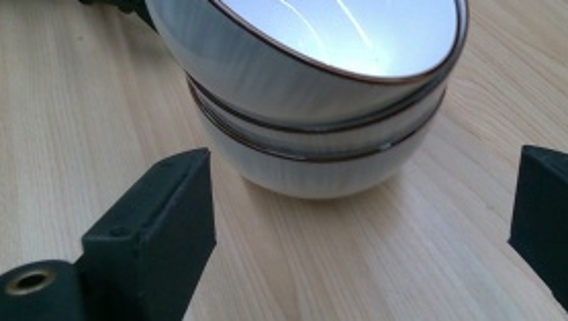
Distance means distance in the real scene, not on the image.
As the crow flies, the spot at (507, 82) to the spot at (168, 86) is 0.21 m.
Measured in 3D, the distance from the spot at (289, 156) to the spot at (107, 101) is 0.15 m.
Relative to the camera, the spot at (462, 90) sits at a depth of 0.27 m.
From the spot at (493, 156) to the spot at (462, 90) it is 0.05 m.
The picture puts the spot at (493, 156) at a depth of 0.24 m.
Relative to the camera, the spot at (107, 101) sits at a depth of 0.27 m.
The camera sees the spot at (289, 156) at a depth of 0.16 m.
